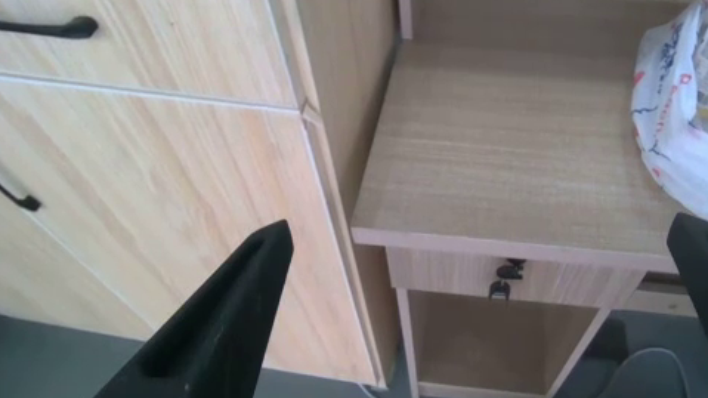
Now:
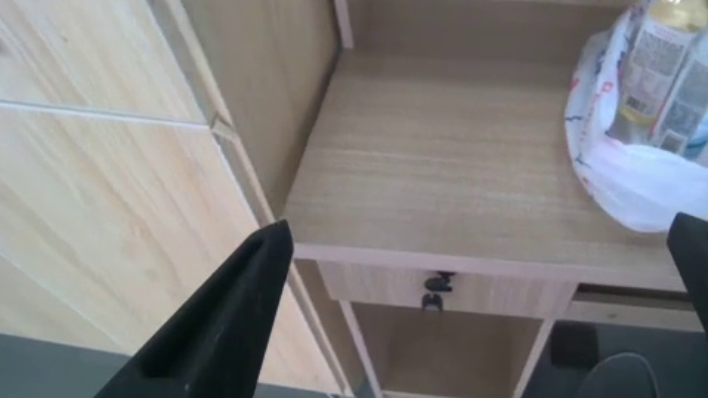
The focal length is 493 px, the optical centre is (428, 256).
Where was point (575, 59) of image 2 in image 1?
[634, 53]
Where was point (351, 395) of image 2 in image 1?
[383, 387]
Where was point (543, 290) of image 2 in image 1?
[609, 279]
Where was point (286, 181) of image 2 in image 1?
[356, 168]
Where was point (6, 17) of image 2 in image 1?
[116, 0]
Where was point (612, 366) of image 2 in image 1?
[641, 361]
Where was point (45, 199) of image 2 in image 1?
[114, 183]
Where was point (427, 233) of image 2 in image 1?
[503, 221]
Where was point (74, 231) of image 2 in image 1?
[137, 217]
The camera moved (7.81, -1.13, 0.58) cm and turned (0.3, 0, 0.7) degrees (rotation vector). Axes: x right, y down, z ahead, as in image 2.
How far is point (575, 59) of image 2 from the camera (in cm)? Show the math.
In image 1: (634, 53)
Lens distortion: small
Corrected for the turn = (634, 53) rotated by (-0.3, 0, -0.7) degrees = (631, 54)
Disparity in x = 631 - 575 = 56 px
Pixels from centre = 631 - 428 = 203 px
Depth = (focal length * move right - pixels from centre * move ahead) / disparity = (493 * 7.81 - 203 * 0.58) / 56 = (3850.33 - 117.74) / 56 = 3732.59 / 56 = 66.7 cm
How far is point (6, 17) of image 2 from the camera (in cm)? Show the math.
In image 1: (116, 0)
Lens distortion: small
Corrected for the turn = (116, 0) rotated by (-0.3, 0, -0.7) degrees = (114, 7)
Disparity in x = 114 - 6 = 108 px
Pixels from centre = 114 - 428 = -314 px
Depth = (focal length * move right - pixels from centre * move ahead) / disparity = (493 * 7.81 - (-314) * 0.58) / 108 = (3850.33 - (-182.12)) / 108 = 4032.45 / 108 = 37.3 cm
